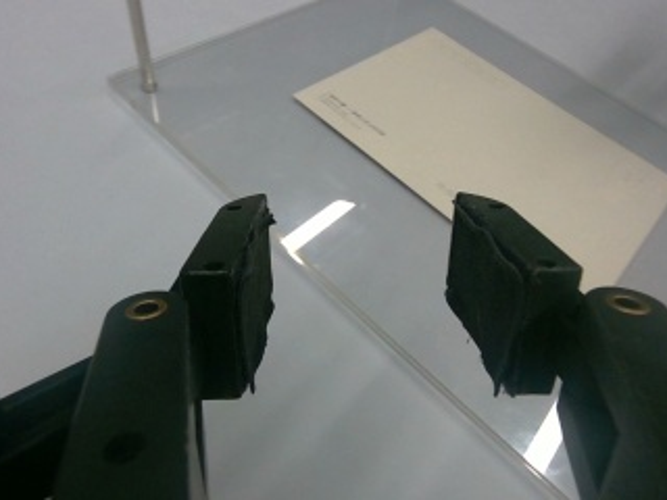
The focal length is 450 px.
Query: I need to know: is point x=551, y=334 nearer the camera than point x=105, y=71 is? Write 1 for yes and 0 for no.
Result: 1
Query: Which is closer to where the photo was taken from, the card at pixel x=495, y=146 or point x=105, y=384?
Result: point x=105, y=384
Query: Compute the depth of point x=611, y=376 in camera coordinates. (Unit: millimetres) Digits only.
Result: 62
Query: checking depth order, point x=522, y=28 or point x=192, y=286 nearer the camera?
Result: point x=192, y=286
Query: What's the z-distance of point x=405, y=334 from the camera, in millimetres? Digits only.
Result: 176
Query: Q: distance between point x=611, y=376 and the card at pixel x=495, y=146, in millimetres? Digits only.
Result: 208
